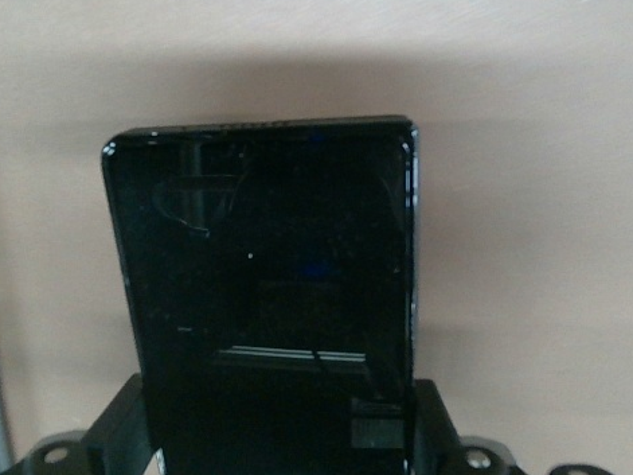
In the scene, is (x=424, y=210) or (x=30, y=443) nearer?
(x=424, y=210)

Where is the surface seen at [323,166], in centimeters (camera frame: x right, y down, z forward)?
(0.1, -1.6, 11.4)

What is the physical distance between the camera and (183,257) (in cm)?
12.5

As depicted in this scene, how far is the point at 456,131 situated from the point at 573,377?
96 millimetres

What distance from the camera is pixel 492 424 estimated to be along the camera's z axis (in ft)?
0.619

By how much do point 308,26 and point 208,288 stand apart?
7.8 centimetres

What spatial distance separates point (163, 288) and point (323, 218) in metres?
0.043

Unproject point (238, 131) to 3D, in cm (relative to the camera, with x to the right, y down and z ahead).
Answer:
(-1.7, -2.4, 11.4)

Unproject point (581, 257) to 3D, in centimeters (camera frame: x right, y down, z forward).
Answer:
(8.4, 0.6, 16.4)

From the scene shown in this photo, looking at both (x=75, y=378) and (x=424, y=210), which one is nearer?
(x=424, y=210)

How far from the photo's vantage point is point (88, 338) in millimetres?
187

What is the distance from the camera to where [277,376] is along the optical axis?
133 mm

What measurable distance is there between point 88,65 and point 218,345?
92mm

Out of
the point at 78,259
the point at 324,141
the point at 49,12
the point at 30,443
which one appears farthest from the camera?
the point at 30,443

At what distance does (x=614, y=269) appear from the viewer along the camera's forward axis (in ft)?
0.540

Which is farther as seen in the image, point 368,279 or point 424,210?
point 424,210

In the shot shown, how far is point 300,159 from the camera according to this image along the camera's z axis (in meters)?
0.114

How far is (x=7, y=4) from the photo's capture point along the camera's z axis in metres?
0.148

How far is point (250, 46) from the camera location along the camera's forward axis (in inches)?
5.83

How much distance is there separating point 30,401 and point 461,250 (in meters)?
0.167

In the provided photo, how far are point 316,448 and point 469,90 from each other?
108mm

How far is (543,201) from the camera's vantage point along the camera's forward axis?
158 millimetres

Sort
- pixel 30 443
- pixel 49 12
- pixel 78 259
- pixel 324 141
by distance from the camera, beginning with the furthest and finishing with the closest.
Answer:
pixel 30 443
pixel 78 259
pixel 49 12
pixel 324 141
